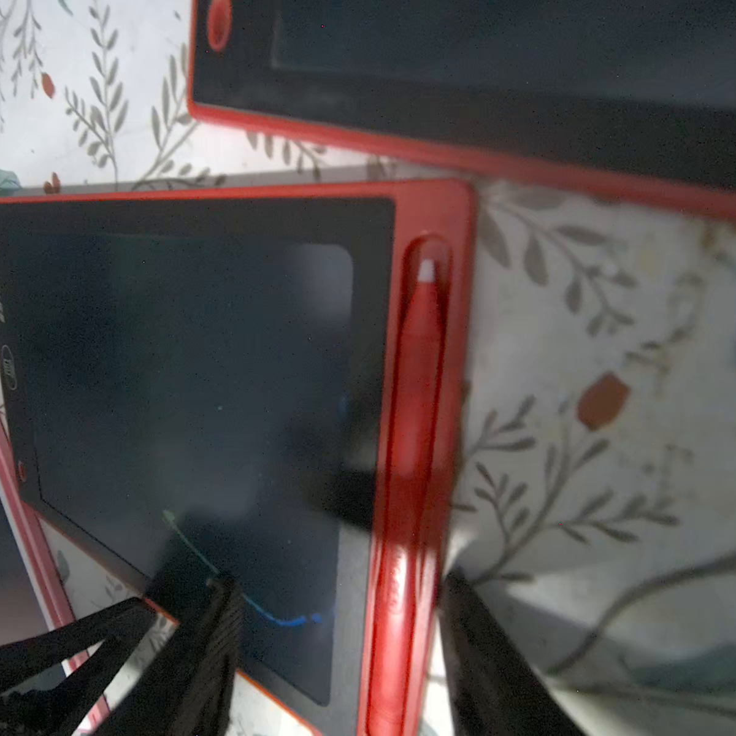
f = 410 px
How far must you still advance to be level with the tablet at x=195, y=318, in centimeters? 4.8
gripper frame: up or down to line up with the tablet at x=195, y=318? up
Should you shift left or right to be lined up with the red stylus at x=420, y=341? right
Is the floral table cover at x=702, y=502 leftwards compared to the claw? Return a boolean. false
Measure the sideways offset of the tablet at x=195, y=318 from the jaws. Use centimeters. 4.3 left
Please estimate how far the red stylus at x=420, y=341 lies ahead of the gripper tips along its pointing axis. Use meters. 0.013
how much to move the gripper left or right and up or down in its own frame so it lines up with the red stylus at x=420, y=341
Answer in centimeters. 1.5 right; 5.5 up
